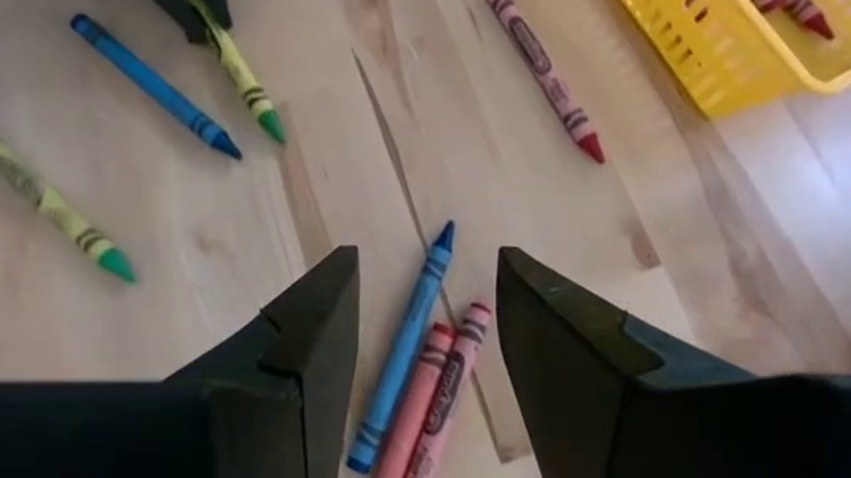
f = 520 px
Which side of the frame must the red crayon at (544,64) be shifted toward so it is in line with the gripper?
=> Left.
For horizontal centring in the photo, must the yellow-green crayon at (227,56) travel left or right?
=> Right.
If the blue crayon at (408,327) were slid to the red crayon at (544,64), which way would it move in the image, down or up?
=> Up.
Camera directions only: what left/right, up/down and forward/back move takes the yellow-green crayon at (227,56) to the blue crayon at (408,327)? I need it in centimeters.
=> 7.3 cm to the right / 10.3 cm down / 2.7 cm back.
